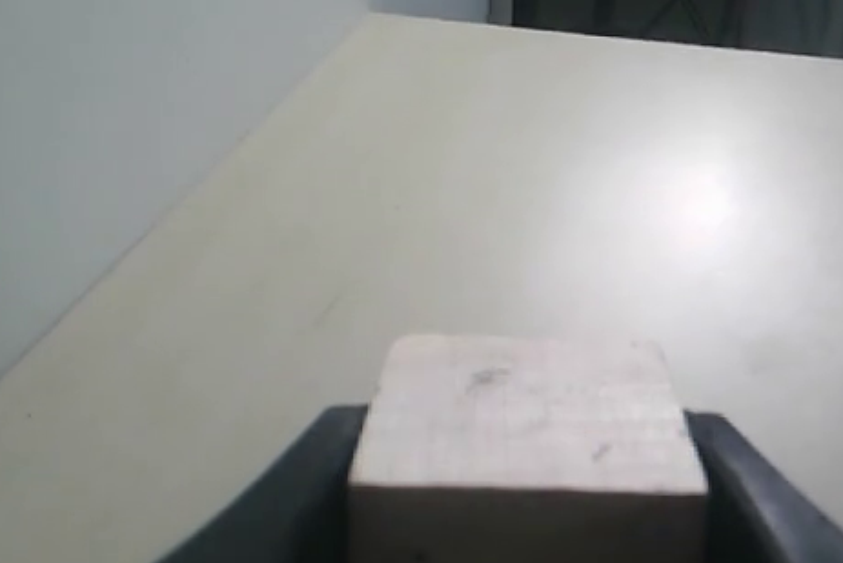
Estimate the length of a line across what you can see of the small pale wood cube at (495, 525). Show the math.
Physical size: about 3.7 cm
Edges: (350, 525), (703, 525)
Size in pixels = 703 - 350 = 353 px
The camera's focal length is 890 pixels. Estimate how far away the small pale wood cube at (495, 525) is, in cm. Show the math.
Distance from the camera = focal length * physical size / size in pixels = 890 * 3.7 / 353 = 9.3 cm
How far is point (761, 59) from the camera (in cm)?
86.8
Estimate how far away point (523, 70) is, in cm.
82.1
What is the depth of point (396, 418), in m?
0.10
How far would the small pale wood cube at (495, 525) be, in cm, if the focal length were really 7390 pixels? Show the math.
Distance from the camera = focal length * physical size / size in pixels = 7390 * 3.7 / 353 = 77.5 cm
